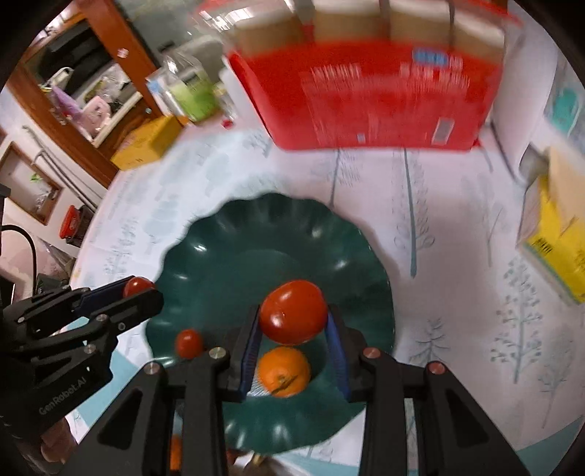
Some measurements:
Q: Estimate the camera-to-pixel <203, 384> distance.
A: 0.061 m.
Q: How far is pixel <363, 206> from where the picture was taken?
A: 0.216 m.
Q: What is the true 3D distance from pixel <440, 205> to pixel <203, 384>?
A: 0.246 m.
